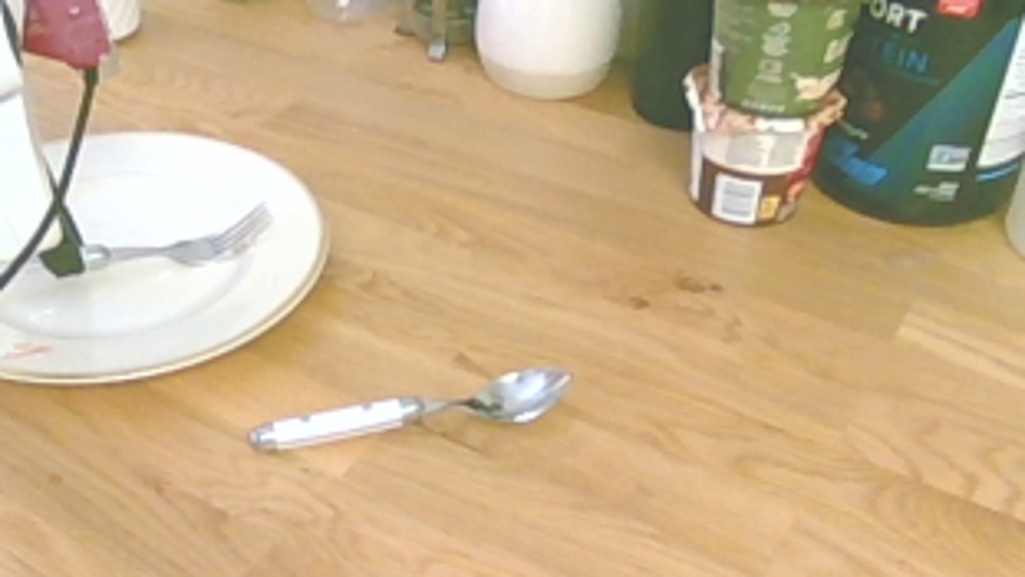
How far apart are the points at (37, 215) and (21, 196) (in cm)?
1.3
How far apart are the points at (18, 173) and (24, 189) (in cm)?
0.9
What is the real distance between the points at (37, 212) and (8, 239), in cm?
1.9
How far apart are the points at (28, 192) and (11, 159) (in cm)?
1.8
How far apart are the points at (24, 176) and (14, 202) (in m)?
0.014
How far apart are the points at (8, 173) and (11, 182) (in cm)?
0.5
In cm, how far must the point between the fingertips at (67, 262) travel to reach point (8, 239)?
14.9
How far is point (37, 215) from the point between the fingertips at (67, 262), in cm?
15.4
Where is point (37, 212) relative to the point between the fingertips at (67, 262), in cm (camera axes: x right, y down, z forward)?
2.2, -1.3, -15.3
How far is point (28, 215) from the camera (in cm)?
58.6
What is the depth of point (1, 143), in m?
0.564
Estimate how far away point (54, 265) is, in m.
0.725
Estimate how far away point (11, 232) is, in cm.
58.9
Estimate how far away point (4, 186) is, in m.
0.574
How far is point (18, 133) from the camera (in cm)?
56.4
